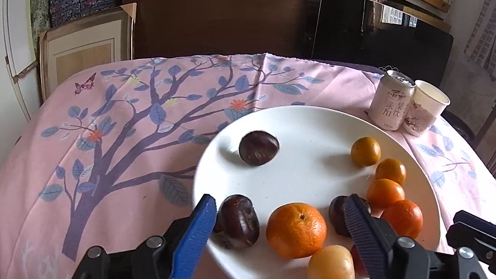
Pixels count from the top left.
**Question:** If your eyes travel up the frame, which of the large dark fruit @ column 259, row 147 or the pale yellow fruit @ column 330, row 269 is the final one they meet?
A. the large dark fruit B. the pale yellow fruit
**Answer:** A

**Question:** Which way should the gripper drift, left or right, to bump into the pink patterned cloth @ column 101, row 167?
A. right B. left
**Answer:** B

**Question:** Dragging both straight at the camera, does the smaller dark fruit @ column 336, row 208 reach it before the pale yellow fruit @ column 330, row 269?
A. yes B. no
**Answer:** B

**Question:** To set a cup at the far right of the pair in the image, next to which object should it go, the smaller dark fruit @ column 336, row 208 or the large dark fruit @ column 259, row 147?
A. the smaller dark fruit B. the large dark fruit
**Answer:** A

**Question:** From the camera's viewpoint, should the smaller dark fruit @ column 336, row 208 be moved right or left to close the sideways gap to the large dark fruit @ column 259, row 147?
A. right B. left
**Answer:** B

